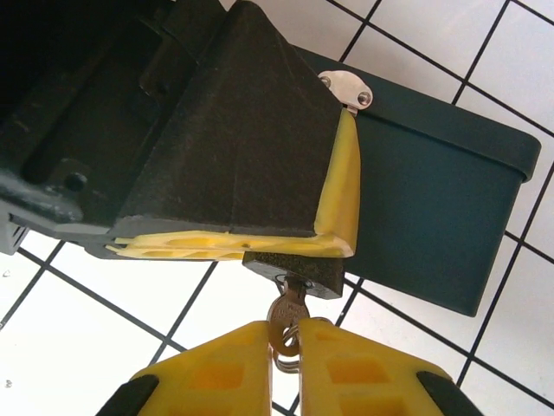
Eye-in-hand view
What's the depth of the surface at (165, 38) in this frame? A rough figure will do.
7 cm
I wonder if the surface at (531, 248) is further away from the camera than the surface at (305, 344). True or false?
True
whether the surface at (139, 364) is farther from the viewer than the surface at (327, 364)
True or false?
True
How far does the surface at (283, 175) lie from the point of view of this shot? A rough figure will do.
7 cm
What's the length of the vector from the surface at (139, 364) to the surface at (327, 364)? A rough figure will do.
21 cm
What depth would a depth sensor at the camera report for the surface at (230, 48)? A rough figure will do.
7 cm
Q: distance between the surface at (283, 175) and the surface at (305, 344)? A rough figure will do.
4 cm
